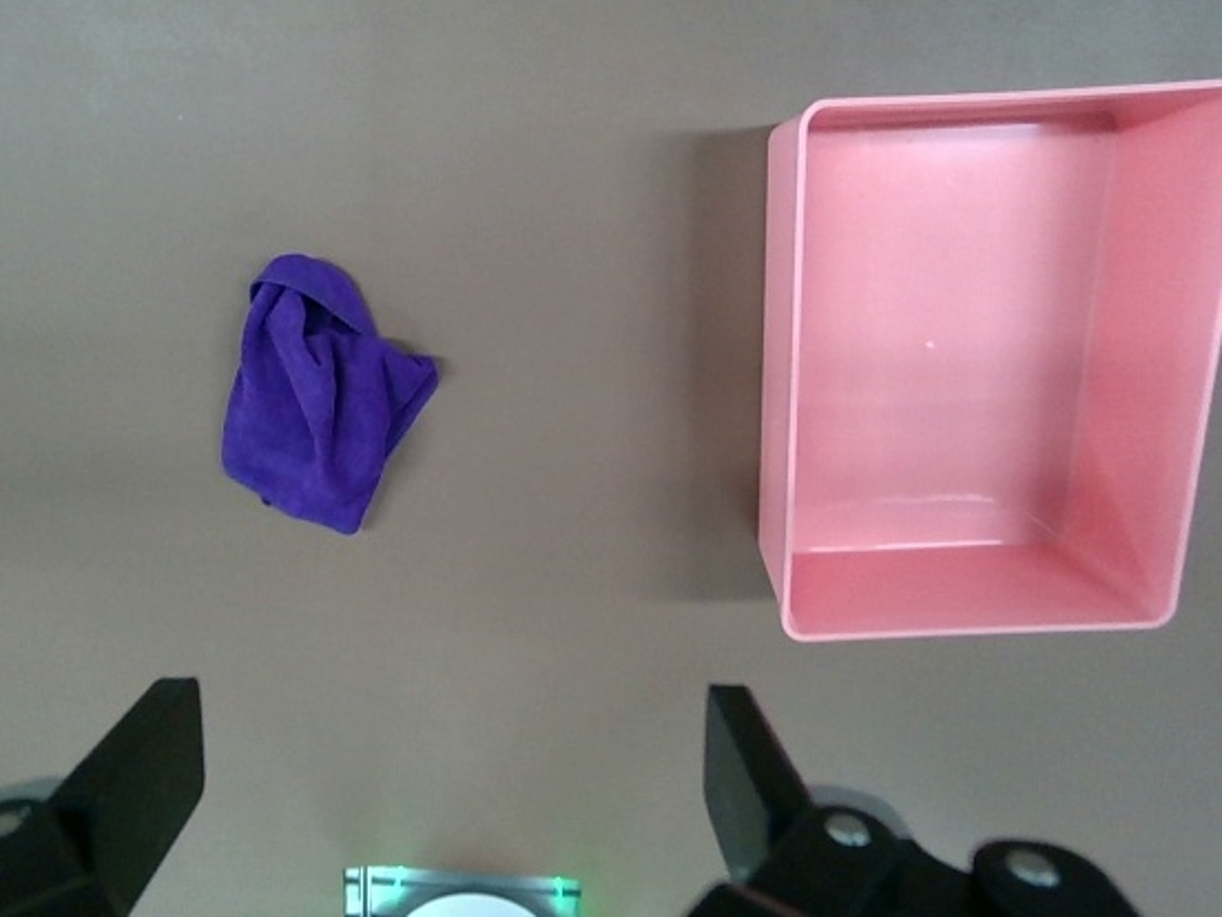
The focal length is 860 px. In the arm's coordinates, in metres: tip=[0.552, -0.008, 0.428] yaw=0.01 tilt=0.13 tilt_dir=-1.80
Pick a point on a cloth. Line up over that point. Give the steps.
Cloth: pixel (324, 402)
Where the gripper would land: (516, 323)
Error right in the image ≈ -0.122 m
Error up in the image ≈ -0.042 m
Image right, in the arm's axes = (cos(yaw), sin(yaw)) = (cos(0.01), sin(0.01)) = (1.000, 0.010)
Image up, in the arm's axes = (-sin(yaw), cos(yaw)) = (-0.010, 1.000)
Move = error right × image right + error up × image up = -0.122 × (1.000, 0.010) + (-0.042) × (-0.010, 1.000) = (-0.122, -0.043) m
Goal = tip + move = (0.552, -0.008) + (-0.122, -0.043) = (0.430, -0.051) m
Distance to move = √((-0.122)² + (-0.043)²) = 0.129 m
Lined up already (within 0.02 m)? 0.129 ≥ 0.02, so no
